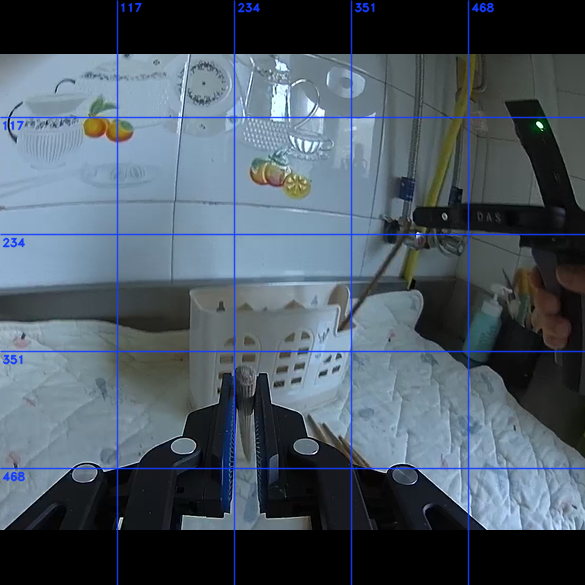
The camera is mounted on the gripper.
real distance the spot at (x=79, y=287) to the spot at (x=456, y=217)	42.1 cm
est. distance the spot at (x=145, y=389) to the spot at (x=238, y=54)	45.9 cm
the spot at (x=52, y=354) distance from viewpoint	32.3 cm
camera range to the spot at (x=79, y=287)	34.5 cm
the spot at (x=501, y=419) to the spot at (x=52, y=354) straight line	64.9 cm
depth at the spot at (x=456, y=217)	22.5 cm
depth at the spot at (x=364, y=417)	38.0 cm
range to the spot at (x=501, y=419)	38.9 cm
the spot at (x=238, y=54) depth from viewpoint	34.3 cm
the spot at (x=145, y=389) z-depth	35.4 cm
